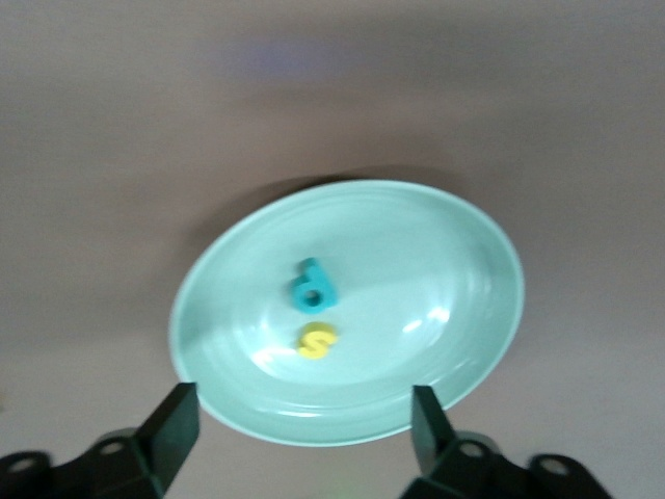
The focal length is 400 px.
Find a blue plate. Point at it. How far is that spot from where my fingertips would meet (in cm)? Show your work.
Where the fingertips would meet: pixel (308, 397), depth ~ 16.4 cm
Blue plate: pixel (423, 272), depth ~ 23.5 cm
Ahead = object depth - fingertip depth = 23.5 - 16.4 = 7.1 cm
Right of the fingertips ~ 6.2 cm
Down from the fingertips ~ -4.7 cm
Straight-line distance = sqrt(ahead**2 + right**2 + down**2) = sqrt(7.1**2 + 6.2**2 + (-4.7)**2) = 10.5 cm
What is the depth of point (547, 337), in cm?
29.2
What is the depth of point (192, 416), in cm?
14.6
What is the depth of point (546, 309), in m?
0.276
